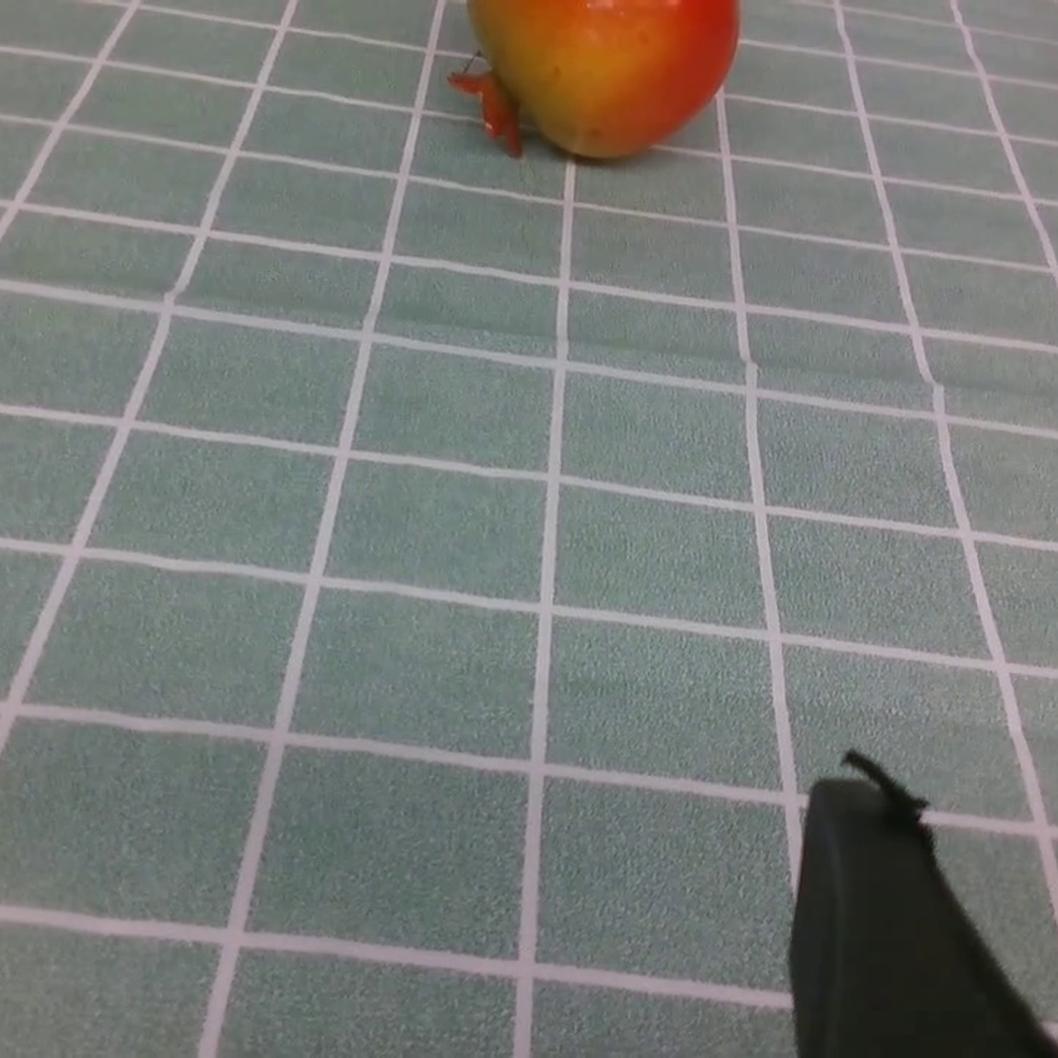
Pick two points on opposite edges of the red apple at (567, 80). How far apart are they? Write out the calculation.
Physical span ≈ 8.4 cm
Edge pixels: (450, 80), (725, 80)
Span in the image = 725 − 450 = 275 px
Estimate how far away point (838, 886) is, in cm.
9.8
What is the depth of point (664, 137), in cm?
38.9
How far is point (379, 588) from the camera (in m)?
0.275
